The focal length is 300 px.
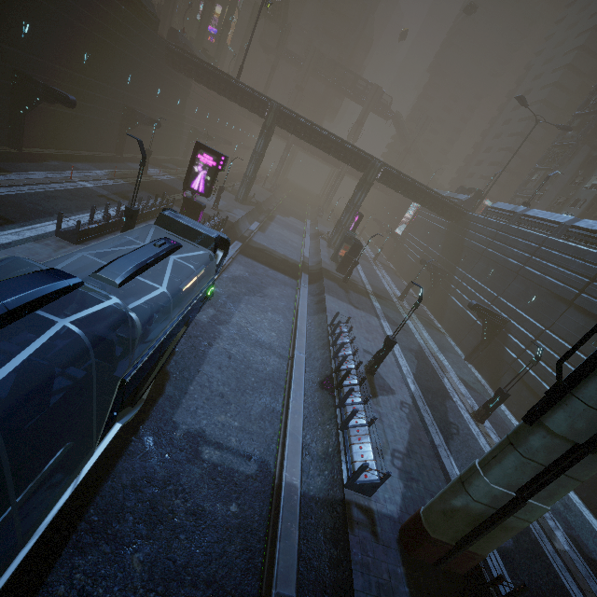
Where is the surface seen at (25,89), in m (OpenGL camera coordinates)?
(-17.32, 13.30, -18.95)

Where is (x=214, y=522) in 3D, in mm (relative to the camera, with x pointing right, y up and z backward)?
(-2340, -6218, -8273)

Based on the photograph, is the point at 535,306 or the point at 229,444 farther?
the point at 535,306

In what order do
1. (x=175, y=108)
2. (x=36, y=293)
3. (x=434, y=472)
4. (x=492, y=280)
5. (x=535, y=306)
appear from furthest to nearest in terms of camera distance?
1. (x=175, y=108)
2. (x=492, y=280)
3. (x=535, y=306)
4. (x=434, y=472)
5. (x=36, y=293)

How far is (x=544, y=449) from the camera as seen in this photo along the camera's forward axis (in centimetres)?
689

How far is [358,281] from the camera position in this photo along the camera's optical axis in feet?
108

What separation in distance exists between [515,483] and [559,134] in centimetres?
5858

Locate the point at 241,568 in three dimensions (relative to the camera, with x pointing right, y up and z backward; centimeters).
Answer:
(-148, -696, -770)

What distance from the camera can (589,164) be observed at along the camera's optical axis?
135 ft

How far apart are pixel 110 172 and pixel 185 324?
2362 centimetres

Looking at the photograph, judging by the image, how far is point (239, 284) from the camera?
21.5 m

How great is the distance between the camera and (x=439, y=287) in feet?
118

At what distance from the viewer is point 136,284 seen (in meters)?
8.91

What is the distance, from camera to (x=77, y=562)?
6.48 meters

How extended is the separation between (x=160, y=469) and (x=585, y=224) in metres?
31.5

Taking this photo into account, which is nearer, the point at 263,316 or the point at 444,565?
the point at 444,565

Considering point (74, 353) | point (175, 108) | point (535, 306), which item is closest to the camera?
point (74, 353)

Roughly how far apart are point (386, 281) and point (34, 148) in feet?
121

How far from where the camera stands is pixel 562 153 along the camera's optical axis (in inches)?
1753

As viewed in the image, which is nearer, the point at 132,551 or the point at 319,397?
the point at 132,551

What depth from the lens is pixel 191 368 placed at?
41.5 ft

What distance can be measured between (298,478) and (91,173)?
26665 mm

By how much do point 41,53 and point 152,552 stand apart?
2943 cm
